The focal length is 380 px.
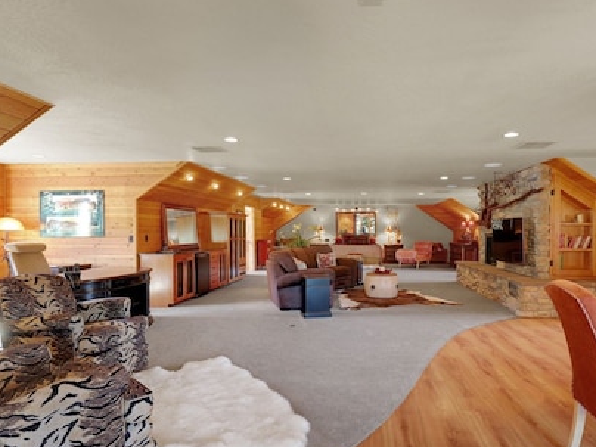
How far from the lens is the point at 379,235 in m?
16.1

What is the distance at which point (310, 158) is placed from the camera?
6.05 metres

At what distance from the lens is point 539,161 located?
5.99m

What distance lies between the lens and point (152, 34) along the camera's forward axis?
231cm

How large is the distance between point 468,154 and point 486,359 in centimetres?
310

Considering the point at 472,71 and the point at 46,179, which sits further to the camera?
the point at 46,179

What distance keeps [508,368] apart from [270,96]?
3349 mm

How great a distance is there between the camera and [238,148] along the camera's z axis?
17.5ft

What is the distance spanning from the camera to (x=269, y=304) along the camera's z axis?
6855mm

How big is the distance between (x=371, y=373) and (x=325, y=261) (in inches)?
208

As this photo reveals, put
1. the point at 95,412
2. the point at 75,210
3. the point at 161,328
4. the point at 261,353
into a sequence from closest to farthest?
1. the point at 95,412
2. the point at 261,353
3. the point at 161,328
4. the point at 75,210

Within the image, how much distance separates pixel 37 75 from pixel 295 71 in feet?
6.25

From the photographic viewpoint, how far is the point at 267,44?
2.38m

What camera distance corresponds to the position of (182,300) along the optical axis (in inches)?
280

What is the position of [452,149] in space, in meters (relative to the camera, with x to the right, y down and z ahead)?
(2.21, -1.04, 5.23)

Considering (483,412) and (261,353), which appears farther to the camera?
(261,353)

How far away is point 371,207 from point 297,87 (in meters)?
13.2

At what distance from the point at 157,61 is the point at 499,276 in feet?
20.8

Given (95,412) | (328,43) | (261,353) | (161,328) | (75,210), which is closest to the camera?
(95,412)

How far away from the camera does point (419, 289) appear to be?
27.2ft

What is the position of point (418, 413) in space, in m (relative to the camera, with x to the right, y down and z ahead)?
(0.89, 1.40, 2.65)

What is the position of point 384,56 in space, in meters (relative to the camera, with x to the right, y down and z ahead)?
(0.58, -1.10, 2.49)

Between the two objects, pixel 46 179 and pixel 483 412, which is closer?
pixel 483 412
